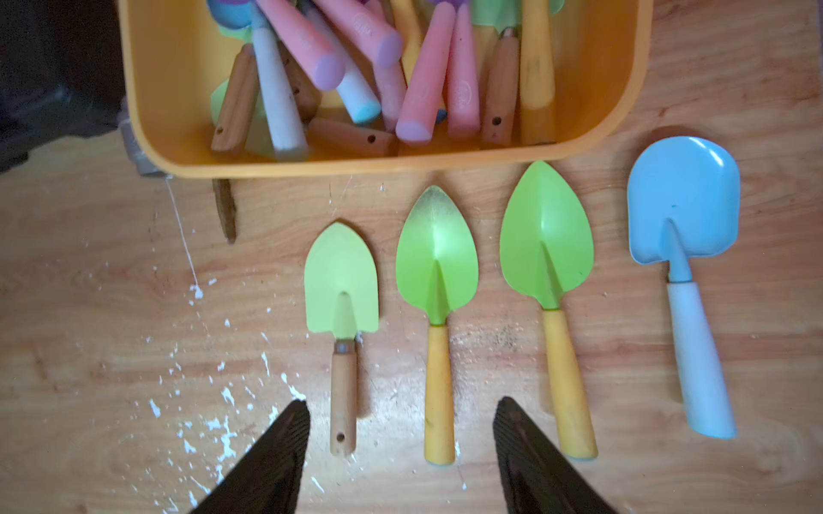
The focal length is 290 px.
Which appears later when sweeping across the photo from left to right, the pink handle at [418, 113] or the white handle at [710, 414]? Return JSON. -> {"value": "the white handle"}
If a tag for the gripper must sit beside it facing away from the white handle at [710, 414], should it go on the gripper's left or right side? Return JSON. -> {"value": "left"}
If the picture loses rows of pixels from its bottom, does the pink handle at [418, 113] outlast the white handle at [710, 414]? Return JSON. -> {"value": "yes"}
